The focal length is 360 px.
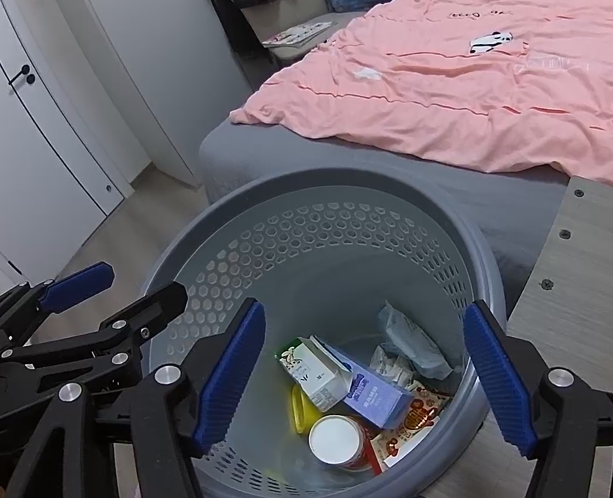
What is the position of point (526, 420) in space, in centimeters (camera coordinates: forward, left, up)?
(6.1, -4.5, -3.9)

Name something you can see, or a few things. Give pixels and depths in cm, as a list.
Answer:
- snack wrapper [412, 424]: 35.0 cm

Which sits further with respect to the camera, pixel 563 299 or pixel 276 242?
pixel 276 242

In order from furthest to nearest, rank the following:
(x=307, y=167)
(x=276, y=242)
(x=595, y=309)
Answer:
(x=276, y=242) → (x=307, y=167) → (x=595, y=309)

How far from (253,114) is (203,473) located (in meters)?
0.730

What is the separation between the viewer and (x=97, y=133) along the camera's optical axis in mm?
1708

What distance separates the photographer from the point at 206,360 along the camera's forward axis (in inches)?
3.58

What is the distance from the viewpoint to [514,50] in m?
0.524

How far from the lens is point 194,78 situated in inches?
57.19

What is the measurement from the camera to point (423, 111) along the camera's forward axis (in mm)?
509

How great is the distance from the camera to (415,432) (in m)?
0.343

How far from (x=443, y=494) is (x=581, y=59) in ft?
2.201

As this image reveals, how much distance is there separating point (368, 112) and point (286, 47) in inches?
34.22

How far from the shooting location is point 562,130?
35.2 centimetres

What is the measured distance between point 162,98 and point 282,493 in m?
1.572

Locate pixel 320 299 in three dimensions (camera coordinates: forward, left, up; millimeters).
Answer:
(396, -14, -55)

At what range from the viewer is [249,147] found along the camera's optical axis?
0.726 m

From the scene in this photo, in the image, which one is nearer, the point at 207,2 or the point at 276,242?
the point at 276,242
